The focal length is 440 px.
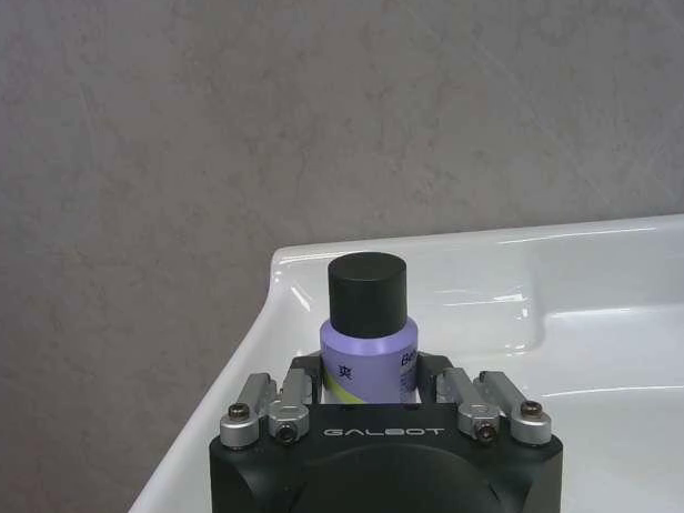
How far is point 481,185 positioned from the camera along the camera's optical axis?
1.178 ft

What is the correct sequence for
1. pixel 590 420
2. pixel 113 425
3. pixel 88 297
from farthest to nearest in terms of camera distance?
pixel 113 425, pixel 88 297, pixel 590 420

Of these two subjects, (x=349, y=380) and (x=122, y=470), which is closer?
(x=349, y=380)

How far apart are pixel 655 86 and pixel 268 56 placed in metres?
0.291

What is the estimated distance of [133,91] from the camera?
1.214 ft

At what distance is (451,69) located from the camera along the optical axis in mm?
332

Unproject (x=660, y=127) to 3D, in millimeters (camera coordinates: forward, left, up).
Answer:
(327, -240, 98)

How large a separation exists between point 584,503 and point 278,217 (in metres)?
0.307

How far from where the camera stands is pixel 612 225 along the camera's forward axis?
34.7cm

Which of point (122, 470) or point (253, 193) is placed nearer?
point (253, 193)

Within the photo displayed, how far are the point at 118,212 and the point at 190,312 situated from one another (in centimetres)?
11.7

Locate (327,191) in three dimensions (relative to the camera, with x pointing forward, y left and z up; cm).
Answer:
(37.8, 1.3, 5.6)

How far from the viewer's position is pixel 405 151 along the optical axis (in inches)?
14.07

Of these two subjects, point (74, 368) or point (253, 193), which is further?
point (74, 368)

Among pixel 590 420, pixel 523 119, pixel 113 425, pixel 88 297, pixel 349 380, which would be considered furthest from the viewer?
pixel 113 425

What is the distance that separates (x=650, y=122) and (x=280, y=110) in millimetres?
285

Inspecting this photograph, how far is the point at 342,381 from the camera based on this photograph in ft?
0.601

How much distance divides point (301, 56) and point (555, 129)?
20.5cm

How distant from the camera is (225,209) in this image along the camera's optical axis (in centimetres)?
39.6

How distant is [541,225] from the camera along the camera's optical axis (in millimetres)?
365

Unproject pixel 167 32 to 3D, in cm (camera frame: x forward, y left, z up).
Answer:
(34.9, 13.9, 17.7)

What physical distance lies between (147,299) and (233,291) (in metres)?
0.094

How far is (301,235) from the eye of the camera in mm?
395
